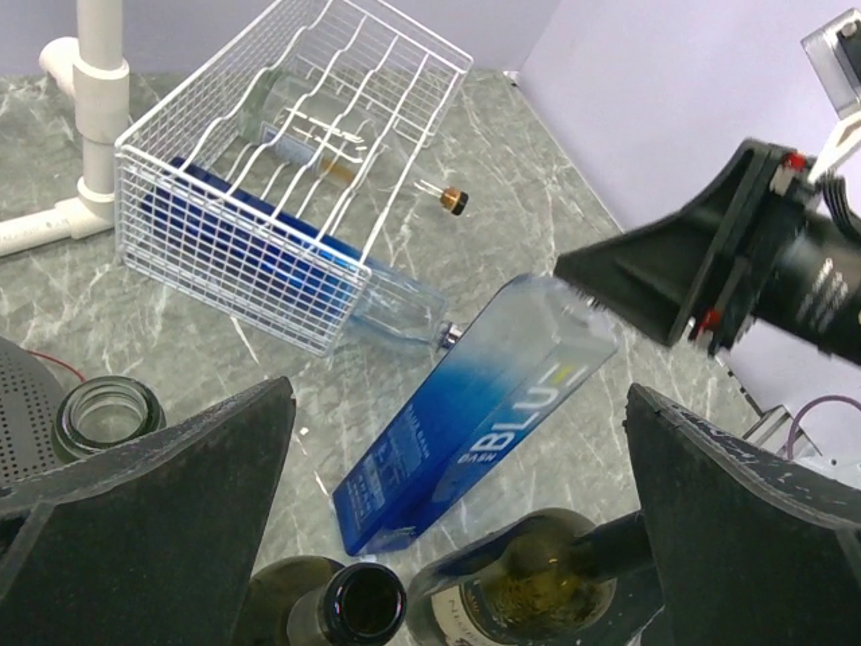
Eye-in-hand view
If the robot grabbed at the view's centre and missed the rack located at (234, 222), on which side of the rack located at (234, 222) did that attempt land, left or right?
A: left
B: right
Answer:
B
Were the rack located at (234, 222) exchanged with an item placed at the very middle of the picture, in which direction, right or left, would the rack located at (234, 222) be carried?
A: right
B: left
Answer:
A
